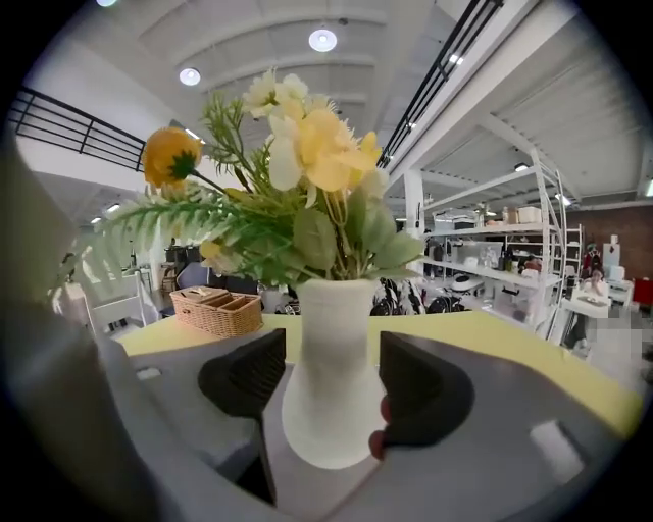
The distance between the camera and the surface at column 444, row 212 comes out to 1.73 m.
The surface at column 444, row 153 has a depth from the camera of 2.04 m.
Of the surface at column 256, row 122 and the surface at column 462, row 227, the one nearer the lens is the surface at column 462, row 227.
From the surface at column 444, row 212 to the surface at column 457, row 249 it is 0.51 m.
